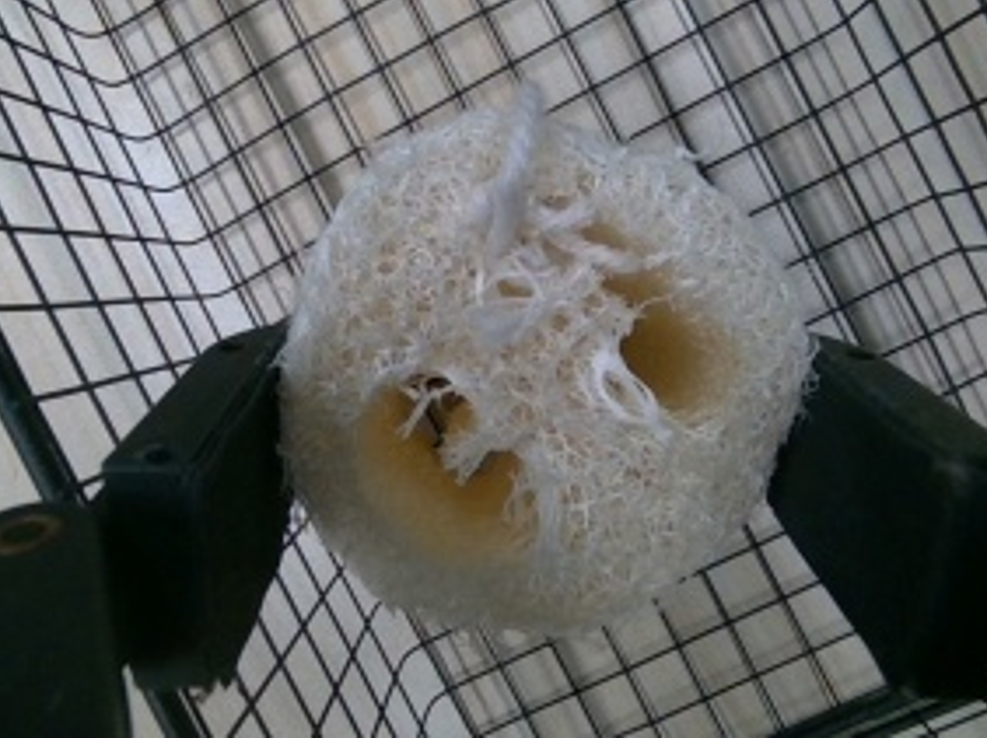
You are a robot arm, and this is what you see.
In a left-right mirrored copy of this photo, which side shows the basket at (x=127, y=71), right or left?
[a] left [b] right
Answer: [b] right
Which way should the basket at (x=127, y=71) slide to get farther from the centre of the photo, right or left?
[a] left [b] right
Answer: [a] left
